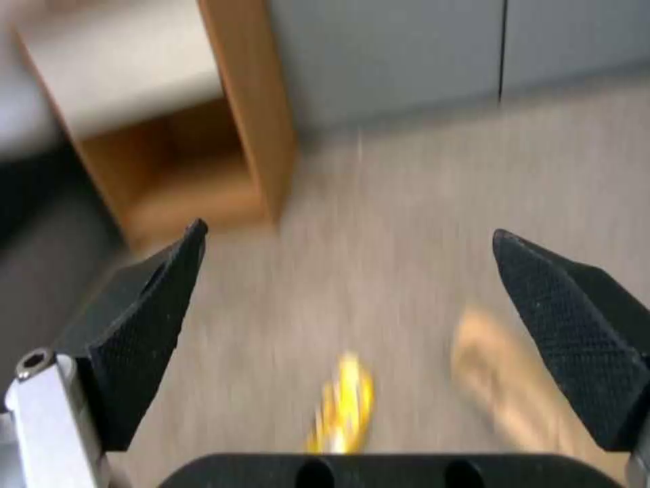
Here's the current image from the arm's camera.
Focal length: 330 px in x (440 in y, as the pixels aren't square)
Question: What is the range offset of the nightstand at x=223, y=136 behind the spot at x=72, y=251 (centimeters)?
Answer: Around 20.6 cm, I think.

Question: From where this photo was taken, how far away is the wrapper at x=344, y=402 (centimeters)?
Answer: Its depth is about 42.2 cm.

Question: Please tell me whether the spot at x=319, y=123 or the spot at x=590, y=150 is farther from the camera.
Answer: The spot at x=319, y=123, I'd say.

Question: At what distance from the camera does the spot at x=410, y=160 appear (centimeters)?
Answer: Maybe 78.4 cm.

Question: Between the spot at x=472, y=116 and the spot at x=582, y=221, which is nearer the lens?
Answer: That would be the spot at x=582, y=221.

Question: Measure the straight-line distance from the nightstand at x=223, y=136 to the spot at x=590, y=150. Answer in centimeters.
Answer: Around 88.4 cm, point to point.

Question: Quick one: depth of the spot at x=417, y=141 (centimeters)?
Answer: 82.9 cm or so.

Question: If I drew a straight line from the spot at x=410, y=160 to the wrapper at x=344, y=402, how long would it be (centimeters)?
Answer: Close to 50.3 cm.

